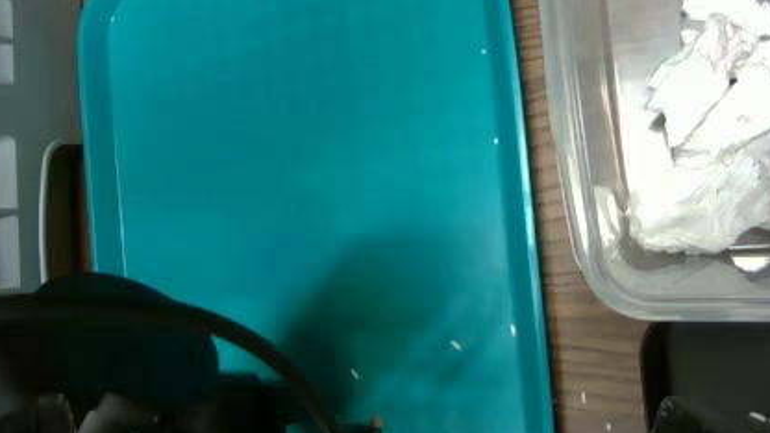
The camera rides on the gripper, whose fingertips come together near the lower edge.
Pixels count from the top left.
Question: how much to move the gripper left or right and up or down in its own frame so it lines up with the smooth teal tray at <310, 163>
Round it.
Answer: To center the smooth teal tray at <310, 163> on the tool axis, the gripper moves 0.03 m to the left and 0.05 m down.

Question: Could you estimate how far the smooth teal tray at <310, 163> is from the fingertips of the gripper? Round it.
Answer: From the end effector fingertips to the smooth teal tray at <310, 163> it is 0.27 m.

